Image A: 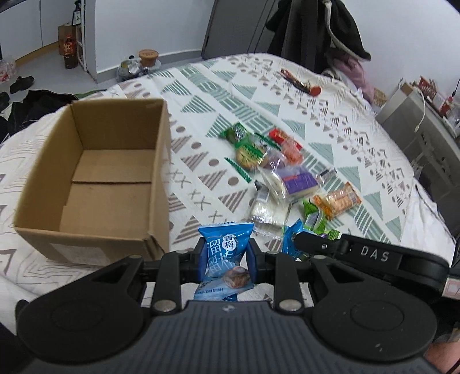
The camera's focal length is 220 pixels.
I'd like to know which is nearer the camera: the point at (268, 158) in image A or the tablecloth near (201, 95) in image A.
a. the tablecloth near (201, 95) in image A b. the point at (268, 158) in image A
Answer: b.
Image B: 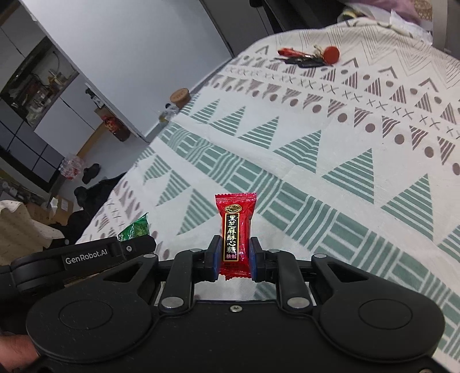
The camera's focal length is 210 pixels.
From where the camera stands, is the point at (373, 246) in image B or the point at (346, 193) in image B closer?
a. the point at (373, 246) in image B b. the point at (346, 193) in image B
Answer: a.
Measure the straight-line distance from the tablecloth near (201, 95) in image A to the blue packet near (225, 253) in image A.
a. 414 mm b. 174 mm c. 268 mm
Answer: a.
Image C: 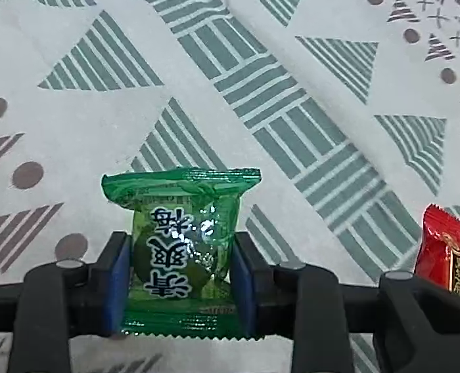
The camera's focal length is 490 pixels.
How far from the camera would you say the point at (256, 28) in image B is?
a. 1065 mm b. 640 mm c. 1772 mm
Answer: a.
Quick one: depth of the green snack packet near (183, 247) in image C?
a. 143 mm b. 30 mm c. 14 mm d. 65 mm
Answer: a.
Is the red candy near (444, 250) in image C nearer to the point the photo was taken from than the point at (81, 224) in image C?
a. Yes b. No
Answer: a.
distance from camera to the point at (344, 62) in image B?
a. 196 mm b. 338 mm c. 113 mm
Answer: b.
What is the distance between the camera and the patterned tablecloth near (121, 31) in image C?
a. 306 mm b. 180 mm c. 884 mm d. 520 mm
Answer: a.
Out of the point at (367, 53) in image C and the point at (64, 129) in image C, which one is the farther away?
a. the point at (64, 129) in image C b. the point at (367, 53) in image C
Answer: b.
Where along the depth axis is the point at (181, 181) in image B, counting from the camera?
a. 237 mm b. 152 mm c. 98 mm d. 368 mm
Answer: d.
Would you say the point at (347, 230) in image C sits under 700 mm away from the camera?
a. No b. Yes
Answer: b.
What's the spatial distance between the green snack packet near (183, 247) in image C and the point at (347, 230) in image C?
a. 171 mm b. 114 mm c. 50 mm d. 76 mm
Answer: a.
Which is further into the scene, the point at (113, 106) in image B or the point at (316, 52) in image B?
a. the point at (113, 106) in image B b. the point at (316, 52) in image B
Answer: a.
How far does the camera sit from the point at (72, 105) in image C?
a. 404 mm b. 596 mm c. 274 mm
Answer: c.
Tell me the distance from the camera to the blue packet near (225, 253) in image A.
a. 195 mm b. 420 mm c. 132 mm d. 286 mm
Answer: c.
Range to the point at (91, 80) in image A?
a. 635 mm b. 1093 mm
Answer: b.
